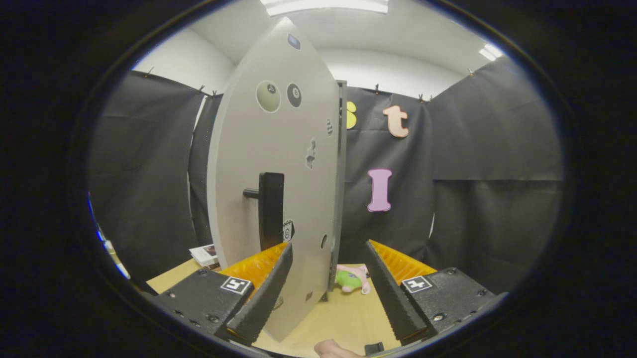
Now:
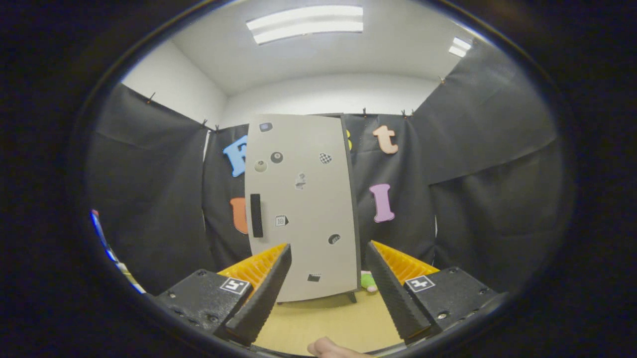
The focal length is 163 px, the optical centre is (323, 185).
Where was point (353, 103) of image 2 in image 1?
[366, 77]
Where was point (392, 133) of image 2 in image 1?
[404, 115]
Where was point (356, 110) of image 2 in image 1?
[367, 85]
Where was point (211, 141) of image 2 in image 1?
[206, 106]
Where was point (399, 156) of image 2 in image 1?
[408, 142]
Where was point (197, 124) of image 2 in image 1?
[194, 90]
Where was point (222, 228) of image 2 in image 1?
[206, 199]
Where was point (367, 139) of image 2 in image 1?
[375, 117]
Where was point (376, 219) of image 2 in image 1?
[369, 207]
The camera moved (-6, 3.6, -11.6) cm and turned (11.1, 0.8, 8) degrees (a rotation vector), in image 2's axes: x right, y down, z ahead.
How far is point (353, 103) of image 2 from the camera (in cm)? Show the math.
Match in image 1: (366, 77)
Lens distortion: too large to triangulate
Depth ~ 163.2 cm
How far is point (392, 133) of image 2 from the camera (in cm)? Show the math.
Match in image 1: (404, 115)
Lens distortion: too large to triangulate
Depth ~ 111.5 cm
